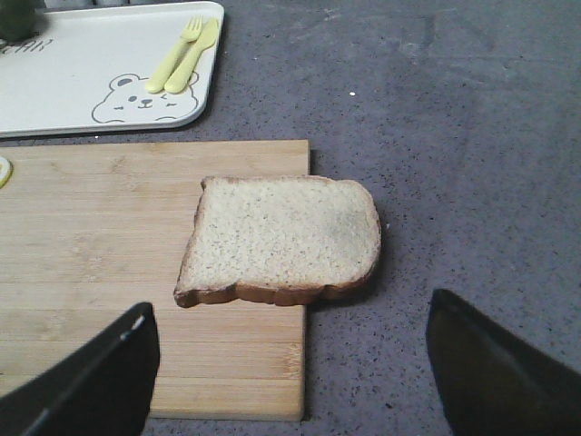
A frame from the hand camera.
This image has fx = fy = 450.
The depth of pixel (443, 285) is 32.1 centimetres.
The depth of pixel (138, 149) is 42.2 centimetres.
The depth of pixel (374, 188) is 38.9 centimetres.
